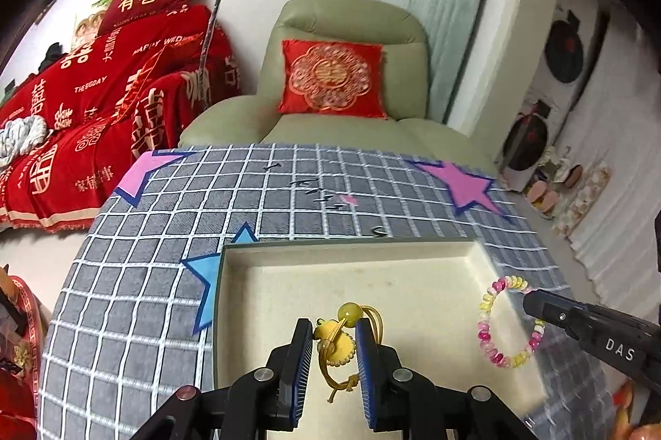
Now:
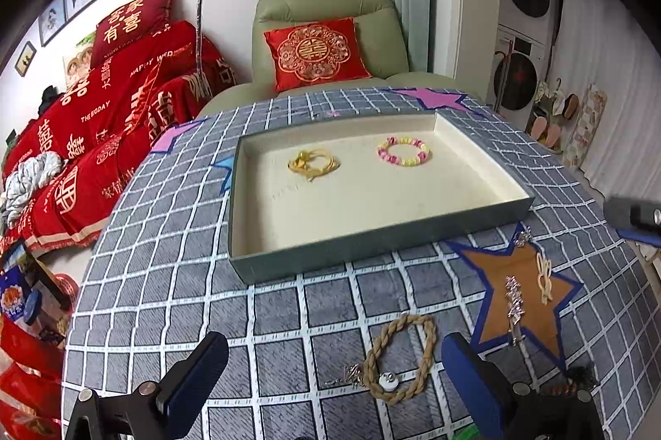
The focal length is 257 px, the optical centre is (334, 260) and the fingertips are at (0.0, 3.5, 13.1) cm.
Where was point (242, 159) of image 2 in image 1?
[226, 284]
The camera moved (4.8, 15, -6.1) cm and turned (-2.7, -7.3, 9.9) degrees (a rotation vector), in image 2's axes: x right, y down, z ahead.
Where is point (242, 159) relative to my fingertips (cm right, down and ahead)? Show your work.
In image 1: (226, 284)
Lens distortion: too large to triangulate
Depth ≈ 28.4 cm
Right of the camera ≈ -11.2 cm
Down from the camera ≈ -12.4 cm
Offset = (right, down, depth) - fingertips = (-11.2, -12.4, 28.4) - (0.0, 3.5, 13.1) = (-11.2, -15.9, 15.3) cm
Between the fingers? no
